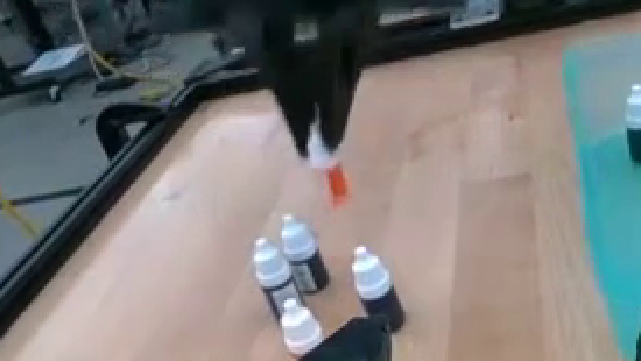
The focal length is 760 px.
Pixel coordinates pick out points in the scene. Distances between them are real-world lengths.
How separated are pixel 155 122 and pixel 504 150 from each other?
386 mm

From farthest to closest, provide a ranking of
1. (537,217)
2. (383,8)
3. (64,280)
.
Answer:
(64,280)
(537,217)
(383,8)

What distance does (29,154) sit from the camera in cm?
361.9

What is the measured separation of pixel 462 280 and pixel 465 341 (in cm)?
5.0

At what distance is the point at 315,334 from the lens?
36.6 cm

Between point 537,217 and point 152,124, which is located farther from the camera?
point 152,124

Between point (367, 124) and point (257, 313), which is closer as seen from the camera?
point (257, 313)

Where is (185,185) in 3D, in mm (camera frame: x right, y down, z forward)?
(-110, 4, 656)

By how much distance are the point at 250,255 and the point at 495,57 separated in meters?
0.321

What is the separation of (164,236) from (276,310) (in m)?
0.181

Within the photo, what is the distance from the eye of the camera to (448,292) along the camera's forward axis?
1.326 ft

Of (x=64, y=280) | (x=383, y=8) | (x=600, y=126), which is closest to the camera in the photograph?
(x=383, y=8)

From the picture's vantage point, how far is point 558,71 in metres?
0.620

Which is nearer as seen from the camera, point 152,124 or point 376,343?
point 376,343

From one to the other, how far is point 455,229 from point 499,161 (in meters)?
0.083

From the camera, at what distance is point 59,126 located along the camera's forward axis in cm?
384.5

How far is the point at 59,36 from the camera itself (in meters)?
4.667

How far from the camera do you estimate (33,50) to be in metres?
4.499

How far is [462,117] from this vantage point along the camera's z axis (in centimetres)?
59.5

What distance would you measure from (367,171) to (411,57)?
23.4cm

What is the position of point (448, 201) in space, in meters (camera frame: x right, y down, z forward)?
(0.085, 0.014, 0.491)

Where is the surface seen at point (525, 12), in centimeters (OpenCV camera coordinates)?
(20.2, -16.5, 72.5)

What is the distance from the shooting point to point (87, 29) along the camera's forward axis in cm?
461.4
